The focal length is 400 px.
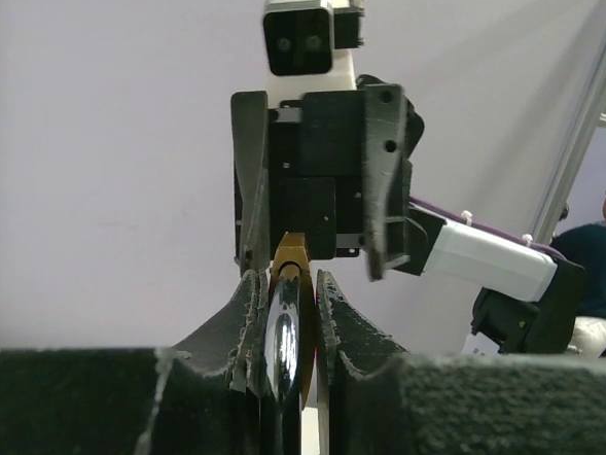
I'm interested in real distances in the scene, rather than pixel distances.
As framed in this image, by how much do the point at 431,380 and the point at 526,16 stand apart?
79.7cm

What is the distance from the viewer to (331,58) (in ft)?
0.82

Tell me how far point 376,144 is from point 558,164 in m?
0.67

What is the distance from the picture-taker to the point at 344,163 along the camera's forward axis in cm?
23.9

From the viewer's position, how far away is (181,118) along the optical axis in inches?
26.62

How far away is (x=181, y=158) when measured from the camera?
69.4 cm

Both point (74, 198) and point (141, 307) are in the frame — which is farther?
point (141, 307)

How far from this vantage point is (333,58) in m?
0.25

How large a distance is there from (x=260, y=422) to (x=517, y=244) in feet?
1.36

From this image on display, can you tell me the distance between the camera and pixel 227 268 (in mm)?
754

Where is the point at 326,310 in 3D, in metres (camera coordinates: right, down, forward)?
(0.006, 0.021, 0.102)

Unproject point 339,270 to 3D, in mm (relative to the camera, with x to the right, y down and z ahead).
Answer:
(68, 81, 766)

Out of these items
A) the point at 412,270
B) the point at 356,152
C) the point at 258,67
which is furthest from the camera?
the point at 258,67

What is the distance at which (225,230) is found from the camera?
734 mm

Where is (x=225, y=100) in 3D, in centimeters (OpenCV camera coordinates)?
(-12.9, -21.3, 67.3)

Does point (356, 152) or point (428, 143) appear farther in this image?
point (428, 143)

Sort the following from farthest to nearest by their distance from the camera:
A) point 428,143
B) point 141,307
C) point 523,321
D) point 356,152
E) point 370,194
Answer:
1. point 141,307
2. point 428,143
3. point 523,321
4. point 356,152
5. point 370,194

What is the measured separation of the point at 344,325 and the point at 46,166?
29.95 inches

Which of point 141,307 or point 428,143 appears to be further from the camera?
point 141,307

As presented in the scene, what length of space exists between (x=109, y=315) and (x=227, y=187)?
1.133ft

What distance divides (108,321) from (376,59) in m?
0.69

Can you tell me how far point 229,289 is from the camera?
0.77 m

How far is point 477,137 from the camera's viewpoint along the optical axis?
2.313 feet
